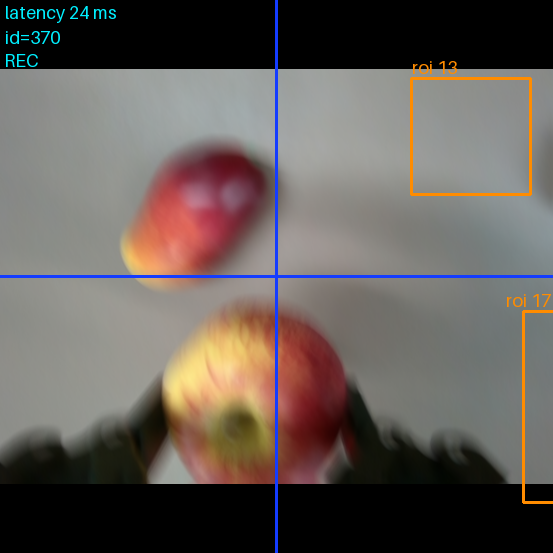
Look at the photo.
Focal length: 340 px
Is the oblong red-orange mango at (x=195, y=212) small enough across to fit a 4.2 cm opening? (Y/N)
N.
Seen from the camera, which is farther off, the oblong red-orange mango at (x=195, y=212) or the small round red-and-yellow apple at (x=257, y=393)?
The oblong red-orange mango.
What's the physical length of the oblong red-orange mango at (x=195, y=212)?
~11.3 cm.
